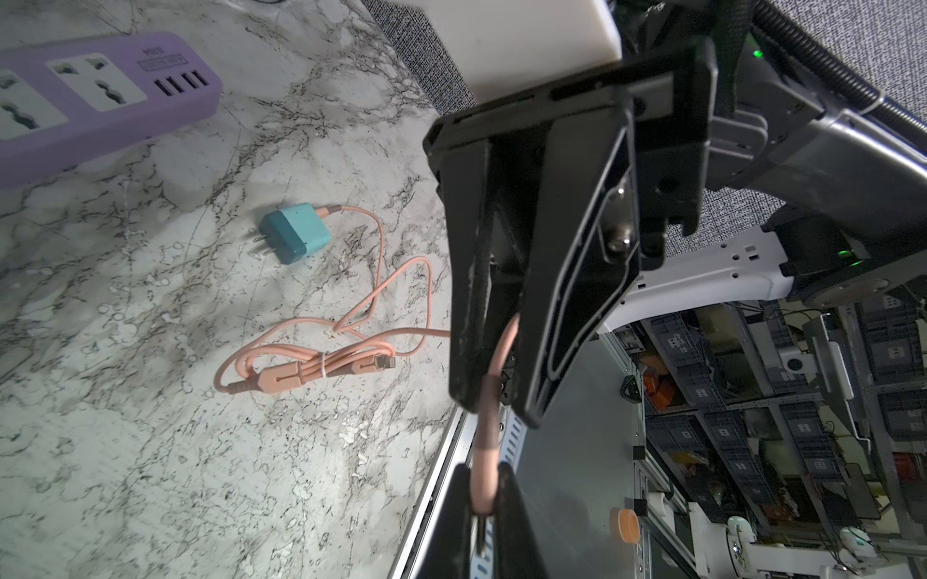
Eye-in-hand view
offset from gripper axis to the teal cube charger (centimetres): left: 16, up: 0
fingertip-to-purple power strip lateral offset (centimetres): left: 25
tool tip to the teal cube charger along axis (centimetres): 22
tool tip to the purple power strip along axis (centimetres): 18
